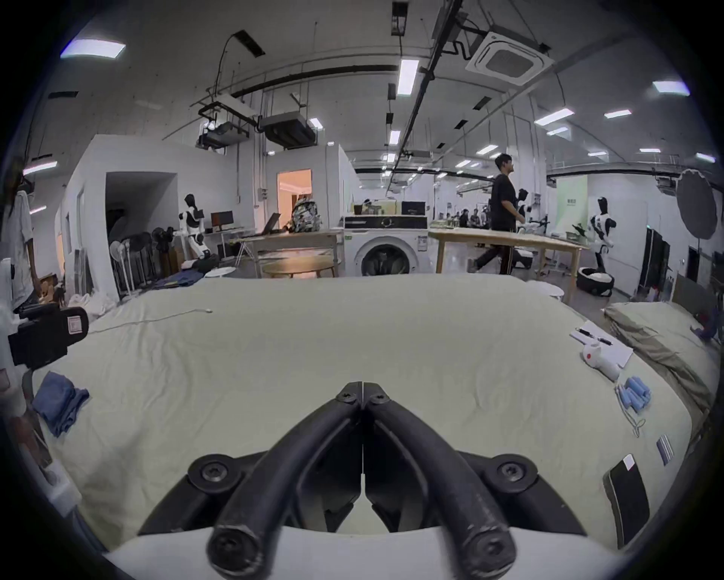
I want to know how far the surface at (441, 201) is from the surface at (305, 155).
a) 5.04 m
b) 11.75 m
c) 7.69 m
a
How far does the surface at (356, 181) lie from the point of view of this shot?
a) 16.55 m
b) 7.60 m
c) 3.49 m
b
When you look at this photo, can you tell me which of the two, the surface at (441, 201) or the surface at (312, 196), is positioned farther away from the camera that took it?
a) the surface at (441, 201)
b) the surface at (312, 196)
a
